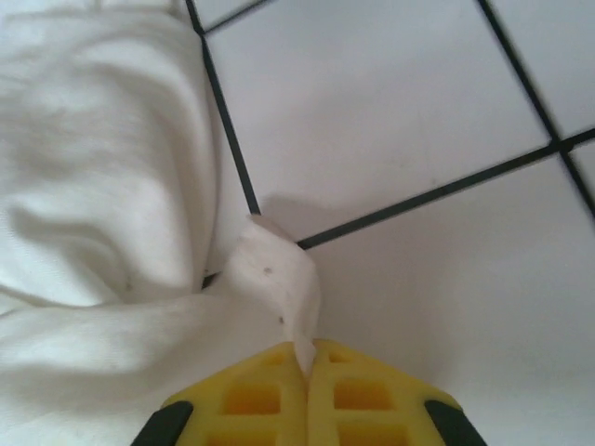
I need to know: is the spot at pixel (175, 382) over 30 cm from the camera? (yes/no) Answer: No.
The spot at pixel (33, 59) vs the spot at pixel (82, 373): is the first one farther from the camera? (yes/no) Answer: Yes.
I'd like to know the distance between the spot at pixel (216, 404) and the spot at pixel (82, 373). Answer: Roughly 6.6 cm.
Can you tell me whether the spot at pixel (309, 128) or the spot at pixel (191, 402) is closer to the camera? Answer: The spot at pixel (191, 402).
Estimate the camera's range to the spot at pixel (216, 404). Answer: Roughly 6.3 cm.
